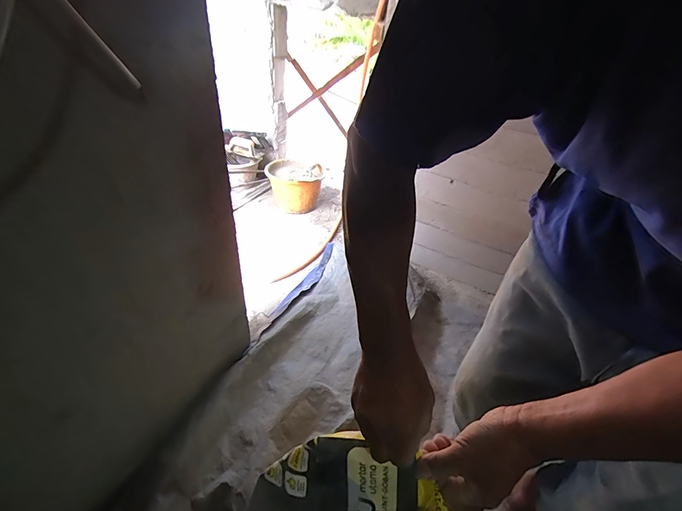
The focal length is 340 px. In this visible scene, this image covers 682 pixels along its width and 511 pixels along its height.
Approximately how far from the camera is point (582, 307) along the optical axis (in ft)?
1.354

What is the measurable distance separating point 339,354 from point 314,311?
0.604 ft

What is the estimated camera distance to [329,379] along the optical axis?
0.979 meters

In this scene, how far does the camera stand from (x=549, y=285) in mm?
438

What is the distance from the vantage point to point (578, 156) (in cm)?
27.4

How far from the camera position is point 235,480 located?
73.9 cm

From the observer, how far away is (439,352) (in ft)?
3.579

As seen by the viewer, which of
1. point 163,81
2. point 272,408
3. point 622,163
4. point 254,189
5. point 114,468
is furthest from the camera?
point 254,189

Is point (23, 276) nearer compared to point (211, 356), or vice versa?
point (23, 276)

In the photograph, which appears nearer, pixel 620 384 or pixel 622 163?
pixel 622 163

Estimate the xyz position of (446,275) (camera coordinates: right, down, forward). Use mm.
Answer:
(424, 79, 1368)

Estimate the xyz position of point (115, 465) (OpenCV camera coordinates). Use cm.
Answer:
(-44.1, 40.9, 66.3)

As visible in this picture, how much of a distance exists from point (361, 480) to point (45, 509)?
0.596 metres

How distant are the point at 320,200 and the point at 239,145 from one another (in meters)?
0.486

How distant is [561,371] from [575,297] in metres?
0.102

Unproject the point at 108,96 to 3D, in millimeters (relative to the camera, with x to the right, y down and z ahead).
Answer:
(-313, -214, 456)

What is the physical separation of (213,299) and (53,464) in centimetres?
38.6

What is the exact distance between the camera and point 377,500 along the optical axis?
1.271 ft

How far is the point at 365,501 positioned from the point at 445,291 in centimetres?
104.3

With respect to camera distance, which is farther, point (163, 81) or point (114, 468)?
point (114, 468)

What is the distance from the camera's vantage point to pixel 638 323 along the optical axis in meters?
0.375

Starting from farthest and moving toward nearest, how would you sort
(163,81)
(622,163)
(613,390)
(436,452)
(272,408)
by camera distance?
(272,408)
(163,81)
(436,452)
(613,390)
(622,163)

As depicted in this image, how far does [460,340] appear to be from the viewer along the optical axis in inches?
44.86
